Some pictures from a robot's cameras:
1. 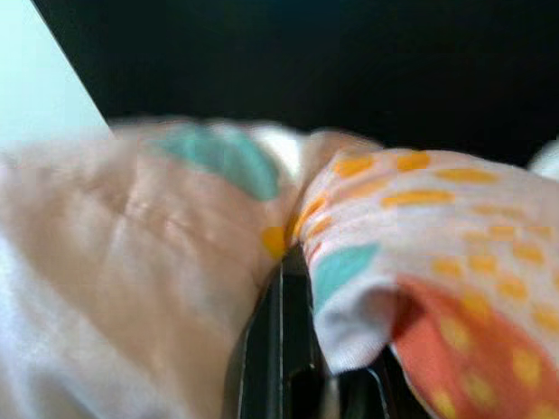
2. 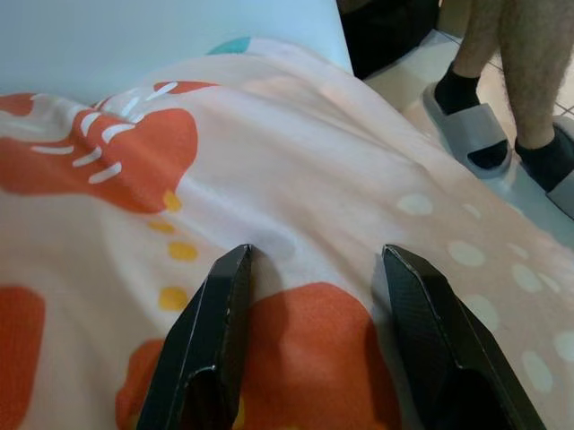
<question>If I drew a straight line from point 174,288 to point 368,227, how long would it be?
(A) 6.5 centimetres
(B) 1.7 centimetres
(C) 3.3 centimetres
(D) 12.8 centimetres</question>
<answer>(A) 6.5 centimetres</answer>
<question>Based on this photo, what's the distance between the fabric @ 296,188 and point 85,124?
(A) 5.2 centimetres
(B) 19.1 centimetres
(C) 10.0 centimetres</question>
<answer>(C) 10.0 centimetres</answer>
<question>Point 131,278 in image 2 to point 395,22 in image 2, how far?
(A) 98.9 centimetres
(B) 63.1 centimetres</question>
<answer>(A) 98.9 centimetres</answer>
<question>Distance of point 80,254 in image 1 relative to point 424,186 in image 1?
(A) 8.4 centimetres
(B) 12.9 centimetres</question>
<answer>(A) 8.4 centimetres</answer>
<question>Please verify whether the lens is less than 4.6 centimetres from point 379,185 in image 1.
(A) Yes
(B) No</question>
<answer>(B) No</answer>
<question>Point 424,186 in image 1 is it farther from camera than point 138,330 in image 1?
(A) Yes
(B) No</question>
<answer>(A) Yes</answer>
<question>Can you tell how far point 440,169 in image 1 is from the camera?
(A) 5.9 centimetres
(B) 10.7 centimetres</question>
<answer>(B) 10.7 centimetres</answer>
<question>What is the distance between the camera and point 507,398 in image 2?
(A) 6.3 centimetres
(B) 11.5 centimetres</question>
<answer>(A) 6.3 centimetres</answer>
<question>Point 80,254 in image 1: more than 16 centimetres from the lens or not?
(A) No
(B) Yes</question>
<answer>(A) No</answer>
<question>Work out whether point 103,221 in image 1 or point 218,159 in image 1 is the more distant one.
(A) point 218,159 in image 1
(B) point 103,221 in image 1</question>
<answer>(A) point 218,159 in image 1</answer>
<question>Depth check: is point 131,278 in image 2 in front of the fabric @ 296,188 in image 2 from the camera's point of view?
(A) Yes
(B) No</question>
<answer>(A) Yes</answer>
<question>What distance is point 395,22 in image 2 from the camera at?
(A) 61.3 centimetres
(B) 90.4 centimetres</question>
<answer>(B) 90.4 centimetres</answer>
